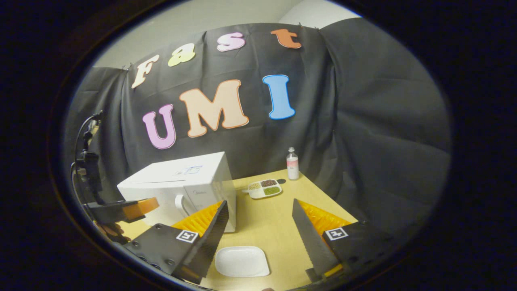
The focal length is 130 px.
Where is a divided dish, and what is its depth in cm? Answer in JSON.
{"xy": [264, 188], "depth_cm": 59.8}
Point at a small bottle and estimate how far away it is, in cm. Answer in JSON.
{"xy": [292, 163], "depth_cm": 60.8}
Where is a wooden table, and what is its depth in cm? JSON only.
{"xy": [266, 218], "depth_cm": 41.1}
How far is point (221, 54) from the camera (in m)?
0.548
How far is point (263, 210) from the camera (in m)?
0.455
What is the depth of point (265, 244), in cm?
28.4
